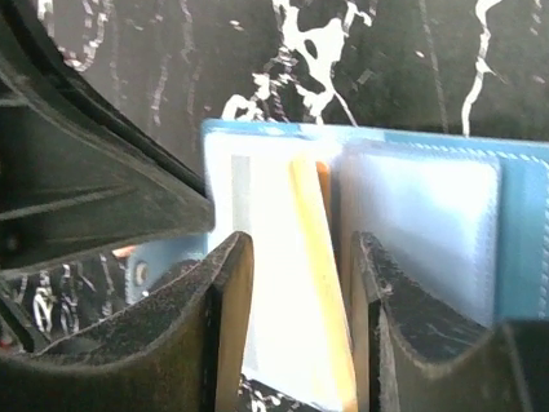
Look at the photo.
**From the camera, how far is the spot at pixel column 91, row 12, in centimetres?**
30.3cm

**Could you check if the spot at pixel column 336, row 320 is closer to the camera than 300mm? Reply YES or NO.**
YES

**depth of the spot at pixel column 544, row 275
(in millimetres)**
136mm

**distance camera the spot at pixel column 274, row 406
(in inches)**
9.4in

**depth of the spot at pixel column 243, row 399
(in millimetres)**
255mm

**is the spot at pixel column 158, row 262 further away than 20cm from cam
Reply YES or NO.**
YES

